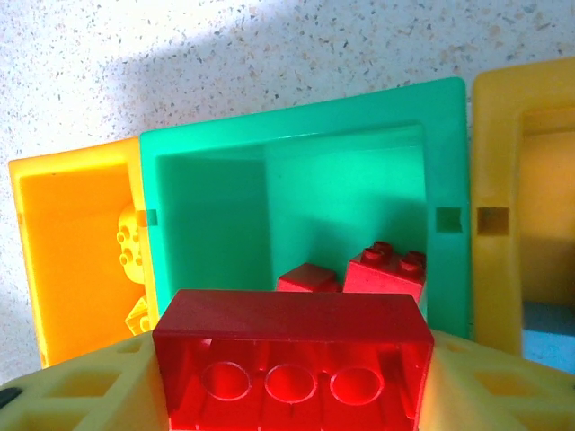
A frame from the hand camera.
Measure the long red plastic brick at (289, 358) to pixel (437, 167), straight line.
about 5.9cm
Next, the distance between the open-topped green plastic bin at (305, 116) and pixel (351, 176).
about 7.8cm
depth of the open-topped green plastic bin at (305, 116)
about 10.5cm
Please tell me the depth of the long red plastic brick at (289, 358) as seen from the camera.
about 7.9cm
What's the as-the-crow-flies distance from pixel (413, 352) to pixel (284, 125)?
about 7.3cm
So how far away from us is pixel (413, 352) in this picture?
about 7.7cm
Depth reading at pixel (284, 125)?
about 10.9cm
